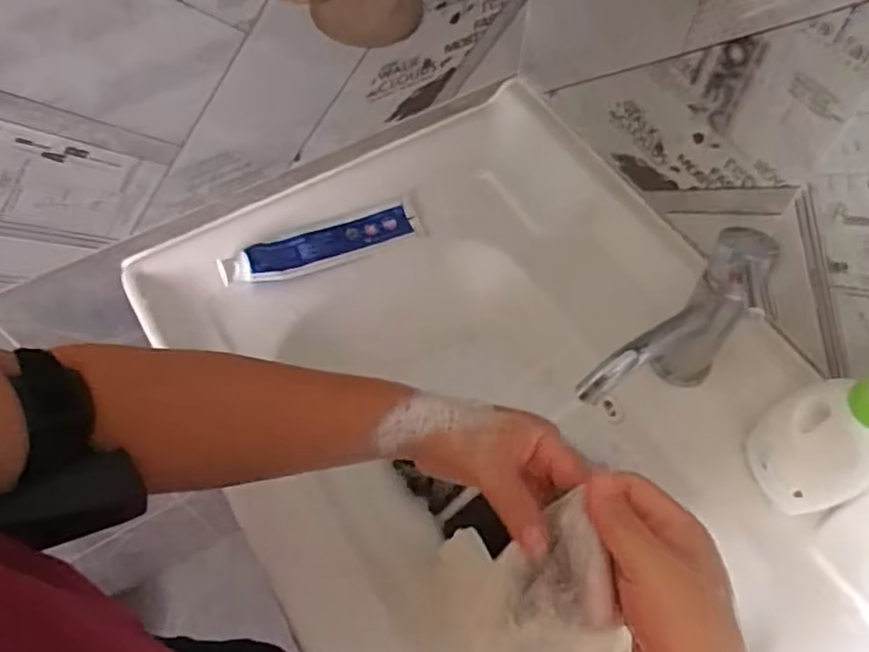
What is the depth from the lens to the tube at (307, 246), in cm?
69.9
